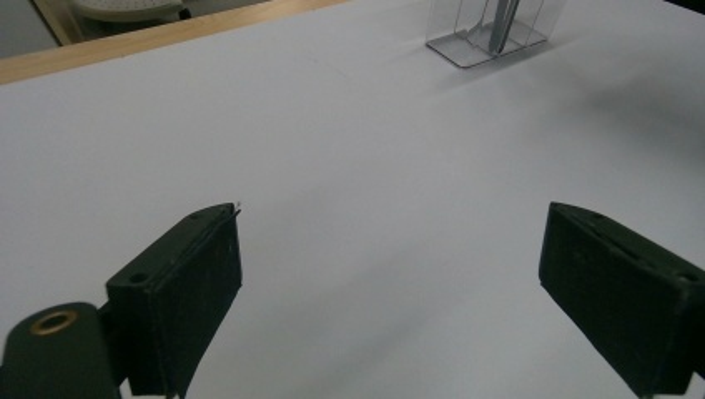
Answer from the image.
is the surface at [243, 378] closer than 0.08 m to the camera
Answer yes or no.
=> no
Give the depth of the surface at [599, 235] relative to the camera.
=> 0.076 m
How far back from the lens is the surface at [133, 118]?
=> 0.279 m
Judging by depth only, is the surface at [511, 291] nearer to the viewer than the surface at [574, 150]? Answer yes or no.
=> yes
